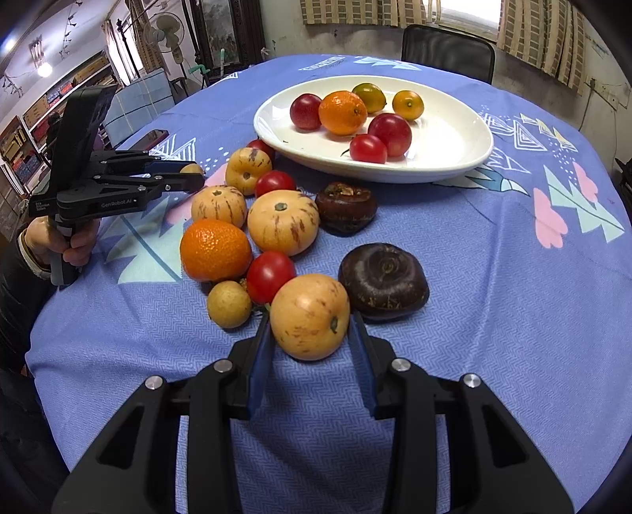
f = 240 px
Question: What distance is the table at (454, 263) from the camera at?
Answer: approx. 13.7 centimetres

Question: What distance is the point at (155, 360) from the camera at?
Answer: approx. 11.4 centimetres

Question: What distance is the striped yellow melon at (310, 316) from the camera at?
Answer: approx. 10.0 centimetres

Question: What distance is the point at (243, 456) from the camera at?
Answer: approx. 8.8 centimetres

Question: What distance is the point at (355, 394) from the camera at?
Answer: approx. 10.5 centimetres

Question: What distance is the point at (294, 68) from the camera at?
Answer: approx. 45.6 centimetres

